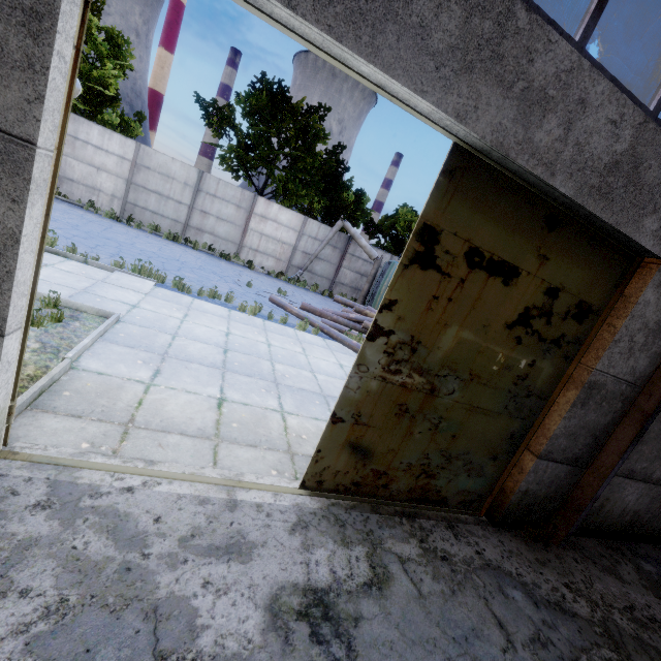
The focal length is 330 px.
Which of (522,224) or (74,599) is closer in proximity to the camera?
(74,599)

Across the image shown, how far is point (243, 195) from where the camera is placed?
58.2 ft

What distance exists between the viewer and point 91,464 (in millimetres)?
3033

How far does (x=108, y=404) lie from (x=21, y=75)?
10.8 feet

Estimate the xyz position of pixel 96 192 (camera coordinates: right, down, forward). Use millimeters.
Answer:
(-11303, -6662, 15969)

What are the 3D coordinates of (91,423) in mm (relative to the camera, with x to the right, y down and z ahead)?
(-2625, 1026, 3629)

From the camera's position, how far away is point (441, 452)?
414 cm

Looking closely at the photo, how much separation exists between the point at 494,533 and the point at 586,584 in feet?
3.91

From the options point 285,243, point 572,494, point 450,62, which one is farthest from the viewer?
point 285,243

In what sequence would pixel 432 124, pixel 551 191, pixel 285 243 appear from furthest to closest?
pixel 285 243, pixel 551 191, pixel 432 124

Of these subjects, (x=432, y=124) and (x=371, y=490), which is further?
(x=371, y=490)

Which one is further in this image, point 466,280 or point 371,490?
point 371,490

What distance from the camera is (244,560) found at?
2.78 metres

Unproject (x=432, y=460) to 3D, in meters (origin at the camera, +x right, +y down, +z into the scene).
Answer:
(1.27, 1.62, 4.14)

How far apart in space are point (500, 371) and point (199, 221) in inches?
688

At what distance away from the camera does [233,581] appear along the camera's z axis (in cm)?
258

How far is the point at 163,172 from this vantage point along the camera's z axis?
16.4 meters

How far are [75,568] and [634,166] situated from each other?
5.73 metres

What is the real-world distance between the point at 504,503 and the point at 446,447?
1.35 m

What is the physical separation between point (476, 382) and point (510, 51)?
3.09 m

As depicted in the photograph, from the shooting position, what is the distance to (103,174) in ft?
51.8

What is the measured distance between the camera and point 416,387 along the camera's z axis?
3.70m

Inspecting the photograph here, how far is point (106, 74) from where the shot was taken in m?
15.9
